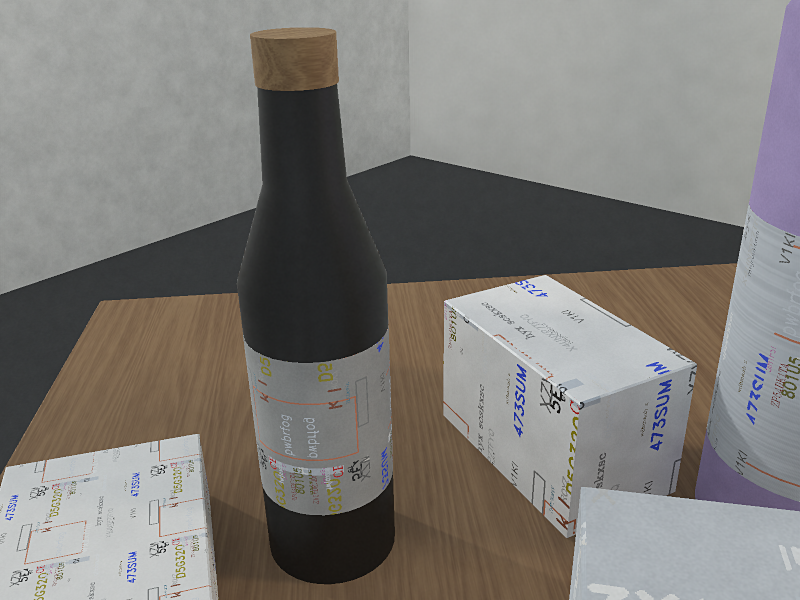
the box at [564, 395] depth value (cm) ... 34.1
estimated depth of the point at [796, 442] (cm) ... 31.9
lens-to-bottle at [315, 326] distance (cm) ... 28.7
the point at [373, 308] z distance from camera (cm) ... 29.9
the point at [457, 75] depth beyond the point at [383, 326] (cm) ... 304.2
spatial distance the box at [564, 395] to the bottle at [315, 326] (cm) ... 12.2
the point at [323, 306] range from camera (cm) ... 28.4
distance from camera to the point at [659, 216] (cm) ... 287.3
